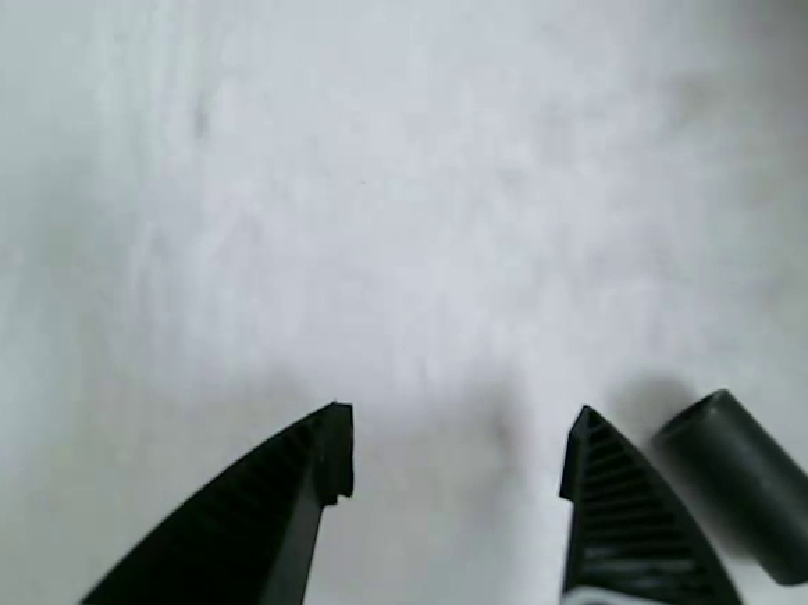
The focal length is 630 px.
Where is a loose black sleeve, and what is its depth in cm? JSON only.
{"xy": [748, 481], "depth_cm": 12.5}
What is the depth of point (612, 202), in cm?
14.8
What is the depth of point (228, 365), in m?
0.152
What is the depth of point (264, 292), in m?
0.155
